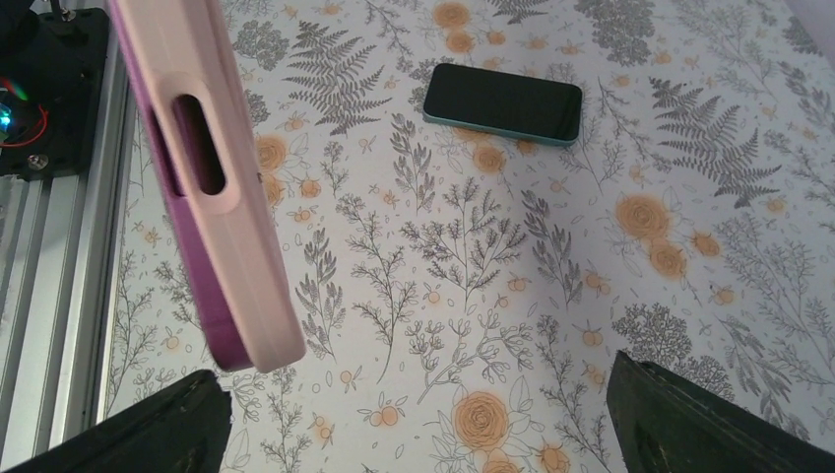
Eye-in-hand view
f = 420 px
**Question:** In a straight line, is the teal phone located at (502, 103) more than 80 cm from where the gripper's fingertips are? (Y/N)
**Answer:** N

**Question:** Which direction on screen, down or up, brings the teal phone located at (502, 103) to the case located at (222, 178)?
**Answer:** down

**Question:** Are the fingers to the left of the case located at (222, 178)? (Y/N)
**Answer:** N

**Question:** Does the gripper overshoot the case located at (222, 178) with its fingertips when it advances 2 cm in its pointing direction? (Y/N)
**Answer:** Y

